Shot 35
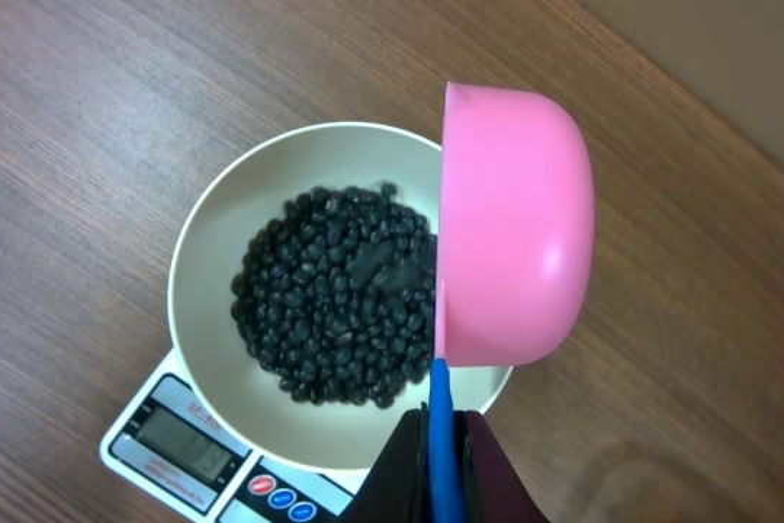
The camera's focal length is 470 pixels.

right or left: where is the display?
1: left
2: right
1
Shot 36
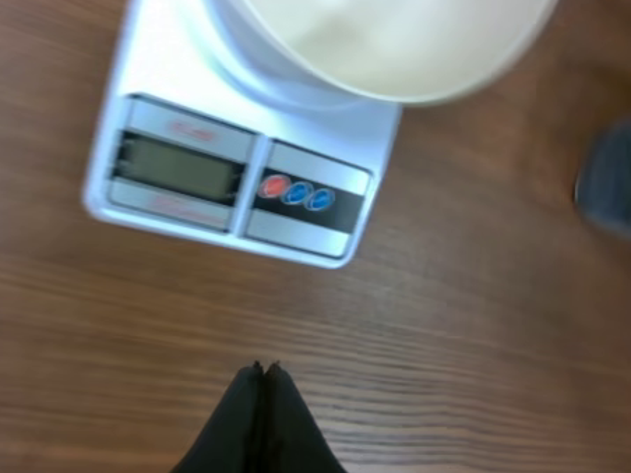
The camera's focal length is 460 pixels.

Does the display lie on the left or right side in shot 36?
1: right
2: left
2
